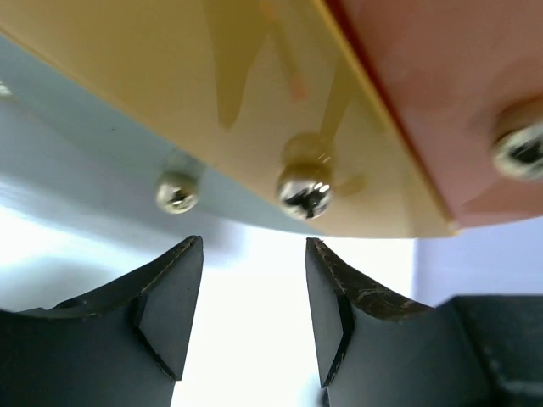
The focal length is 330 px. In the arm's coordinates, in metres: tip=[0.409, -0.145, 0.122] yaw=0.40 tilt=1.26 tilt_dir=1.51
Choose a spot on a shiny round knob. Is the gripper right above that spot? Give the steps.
Shiny round knob: pixel (176, 191)
Going straight down, the gripper lands at: (120, 246)
Offset right in the image ≈ -0.006 m (as if seen from straight overhead; perspective puts the point's pixel right of the landing spot)
Offset up in the image ≈ 0.029 m
Image right, in the arm's axes = (cos(yaw), sin(yaw)) = (cos(0.40), sin(0.40)) = (0.921, 0.389)
Image up, in the arm's axes = (-sin(yaw), cos(yaw)) = (-0.389, 0.921)
Move = offset right * image right + offset up * image up = -0.006 * (0.921, 0.389) + 0.029 * (-0.389, 0.921) = (-0.017, 0.024) m
Target = tip + move = (0.409, -0.145) + (-0.017, 0.024) = (0.392, -0.121) m
Distance to move = sqrt((-0.017)^2 + 0.024^2) = 0.029 m
Lined up (within 0.02 m)? 0.029 >= 0.02, so no
